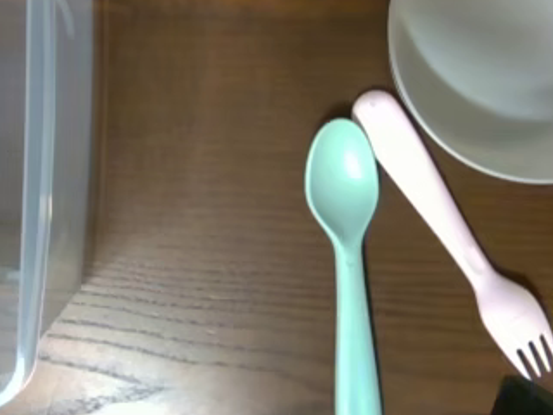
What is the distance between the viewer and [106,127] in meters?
0.26

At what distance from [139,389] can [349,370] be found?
10.5 cm

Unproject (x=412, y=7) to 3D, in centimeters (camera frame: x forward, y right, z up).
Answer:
(26.3, 6.1, 9.1)

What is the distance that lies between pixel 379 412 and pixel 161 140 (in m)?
0.17

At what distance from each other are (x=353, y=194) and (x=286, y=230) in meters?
0.04

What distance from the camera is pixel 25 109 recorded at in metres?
0.26

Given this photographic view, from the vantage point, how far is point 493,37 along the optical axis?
0.27 m

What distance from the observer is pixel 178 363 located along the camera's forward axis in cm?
27.5

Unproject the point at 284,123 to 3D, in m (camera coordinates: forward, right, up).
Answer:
(0.265, 0.003, 0.039)

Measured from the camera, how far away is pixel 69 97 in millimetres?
259

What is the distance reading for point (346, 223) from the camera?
26.7cm

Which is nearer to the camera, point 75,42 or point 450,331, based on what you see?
point 75,42

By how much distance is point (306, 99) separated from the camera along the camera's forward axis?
265 mm

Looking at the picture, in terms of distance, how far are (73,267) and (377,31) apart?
182 millimetres

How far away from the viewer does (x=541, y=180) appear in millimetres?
224

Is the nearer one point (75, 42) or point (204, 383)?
point (75, 42)

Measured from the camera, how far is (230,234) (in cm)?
26.9

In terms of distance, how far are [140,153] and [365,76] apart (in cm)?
11.1

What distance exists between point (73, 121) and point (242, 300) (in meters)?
0.12

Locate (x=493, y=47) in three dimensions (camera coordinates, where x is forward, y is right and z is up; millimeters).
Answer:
(266, 97, 73)
